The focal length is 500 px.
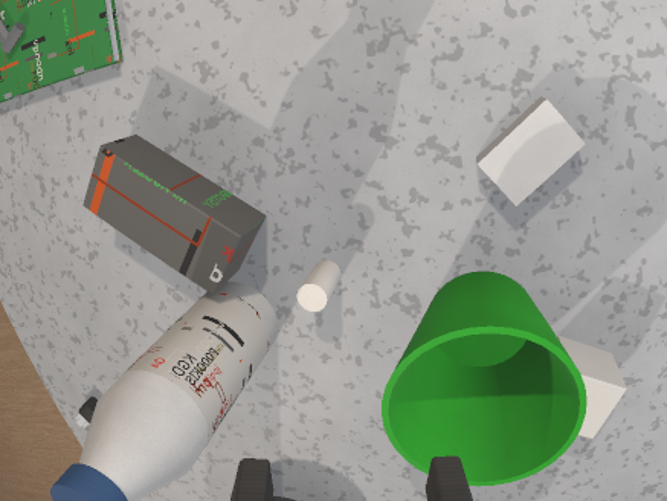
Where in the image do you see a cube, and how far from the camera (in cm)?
(597, 382), 21.8 cm

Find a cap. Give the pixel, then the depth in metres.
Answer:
(319, 286), 0.242 metres

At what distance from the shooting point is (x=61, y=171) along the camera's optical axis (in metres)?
0.293

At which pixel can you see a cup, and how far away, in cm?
(484, 384), 25.4 cm

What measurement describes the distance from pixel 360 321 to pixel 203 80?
158 millimetres

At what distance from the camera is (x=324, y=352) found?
0.292m

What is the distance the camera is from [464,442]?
22.3cm

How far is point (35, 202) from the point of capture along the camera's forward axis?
1.010ft

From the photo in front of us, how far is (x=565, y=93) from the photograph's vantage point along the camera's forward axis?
0.209 metres

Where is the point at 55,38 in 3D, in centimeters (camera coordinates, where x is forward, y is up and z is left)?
(24.9, 12.6, 16.6)

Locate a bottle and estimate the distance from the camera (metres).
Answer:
(167,405), 0.191 metres

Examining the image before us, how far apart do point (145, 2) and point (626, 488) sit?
43.2 cm

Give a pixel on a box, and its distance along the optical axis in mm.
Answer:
(171, 211), 241 mm

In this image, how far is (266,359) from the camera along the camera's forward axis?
0.305 metres

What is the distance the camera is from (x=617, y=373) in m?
0.229

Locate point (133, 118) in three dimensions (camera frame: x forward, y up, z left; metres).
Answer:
(0.266, 0.076, 0.115)

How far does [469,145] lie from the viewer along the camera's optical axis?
229 millimetres

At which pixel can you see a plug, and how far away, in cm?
[86,411], 35.8 cm

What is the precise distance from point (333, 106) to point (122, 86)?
0.412ft

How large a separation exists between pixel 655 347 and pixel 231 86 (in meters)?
0.275
